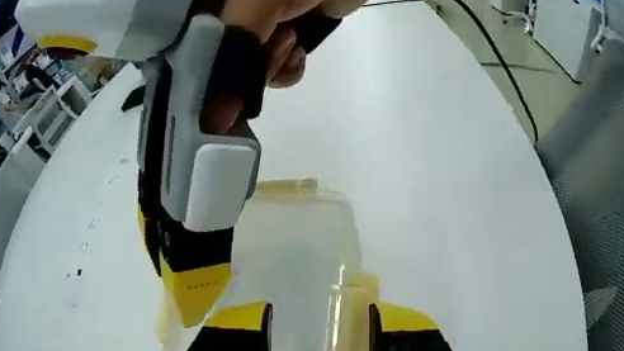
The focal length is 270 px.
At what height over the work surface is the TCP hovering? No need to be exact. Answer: 0.08 m
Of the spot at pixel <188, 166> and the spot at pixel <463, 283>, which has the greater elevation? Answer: the spot at pixel <188, 166>
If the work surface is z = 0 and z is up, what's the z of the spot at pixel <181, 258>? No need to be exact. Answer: 0.13 m
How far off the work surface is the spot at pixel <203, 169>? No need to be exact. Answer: 0.16 m
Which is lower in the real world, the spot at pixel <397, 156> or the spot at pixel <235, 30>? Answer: the spot at pixel <397, 156>
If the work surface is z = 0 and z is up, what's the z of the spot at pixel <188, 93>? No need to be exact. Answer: 0.18 m
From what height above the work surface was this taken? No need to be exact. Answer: 0.21 m
